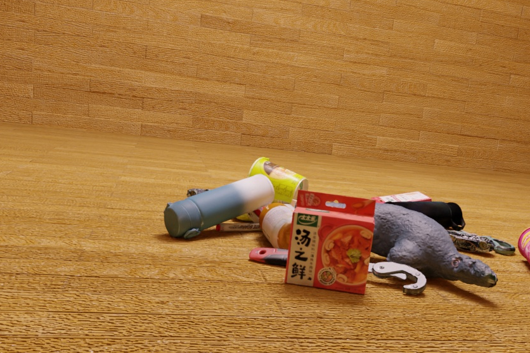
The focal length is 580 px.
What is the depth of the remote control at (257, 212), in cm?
116.5
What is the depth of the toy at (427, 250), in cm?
94.2
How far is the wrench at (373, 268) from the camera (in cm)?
86.9
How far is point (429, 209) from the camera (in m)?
1.256
